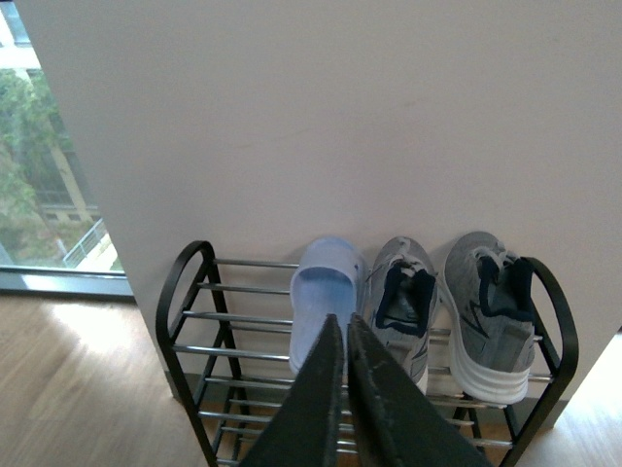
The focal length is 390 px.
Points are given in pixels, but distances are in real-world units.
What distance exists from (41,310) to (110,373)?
0.411 meters

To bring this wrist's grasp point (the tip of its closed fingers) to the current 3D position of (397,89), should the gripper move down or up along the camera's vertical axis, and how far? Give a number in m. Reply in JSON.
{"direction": "up", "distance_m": 0.205}

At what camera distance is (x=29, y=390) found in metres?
1.029

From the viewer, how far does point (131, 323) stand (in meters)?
1.223

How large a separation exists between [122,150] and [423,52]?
16.84 inches

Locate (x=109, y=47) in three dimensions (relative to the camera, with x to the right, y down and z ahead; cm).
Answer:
(-24.9, -23.6, 47.4)

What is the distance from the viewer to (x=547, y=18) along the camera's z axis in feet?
1.367

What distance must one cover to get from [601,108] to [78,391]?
1258 millimetres

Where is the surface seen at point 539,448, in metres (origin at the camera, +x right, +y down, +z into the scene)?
(0.526, 0.483, 0.883)

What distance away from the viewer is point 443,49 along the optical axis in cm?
44.3

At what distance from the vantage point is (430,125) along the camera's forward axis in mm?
497

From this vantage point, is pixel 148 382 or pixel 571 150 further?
pixel 148 382

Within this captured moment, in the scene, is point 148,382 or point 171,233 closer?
point 171,233

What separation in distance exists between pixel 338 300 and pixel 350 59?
0.988 feet

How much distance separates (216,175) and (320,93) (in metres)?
0.194

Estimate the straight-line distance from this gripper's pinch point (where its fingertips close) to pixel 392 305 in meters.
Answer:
0.335

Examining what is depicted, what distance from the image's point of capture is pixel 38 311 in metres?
1.265

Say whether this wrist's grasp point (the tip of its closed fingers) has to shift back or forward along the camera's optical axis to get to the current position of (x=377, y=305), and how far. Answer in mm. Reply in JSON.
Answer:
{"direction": "forward", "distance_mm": 323}

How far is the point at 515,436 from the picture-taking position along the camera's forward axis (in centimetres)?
54.5

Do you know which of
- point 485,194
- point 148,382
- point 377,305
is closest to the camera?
point 377,305

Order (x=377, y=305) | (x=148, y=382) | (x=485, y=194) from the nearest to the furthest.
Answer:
(x=377, y=305)
(x=485, y=194)
(x=148, y=382)

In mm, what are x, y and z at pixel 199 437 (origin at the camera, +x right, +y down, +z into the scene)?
(-183, 327, 631)

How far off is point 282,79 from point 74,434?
0.972 metres

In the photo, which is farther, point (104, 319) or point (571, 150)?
point (104, 319)

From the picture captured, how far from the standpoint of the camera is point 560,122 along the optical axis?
481mm

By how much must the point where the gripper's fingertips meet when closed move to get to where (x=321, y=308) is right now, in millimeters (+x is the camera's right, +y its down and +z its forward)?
(5, 70, 409)

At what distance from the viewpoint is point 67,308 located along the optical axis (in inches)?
50.28
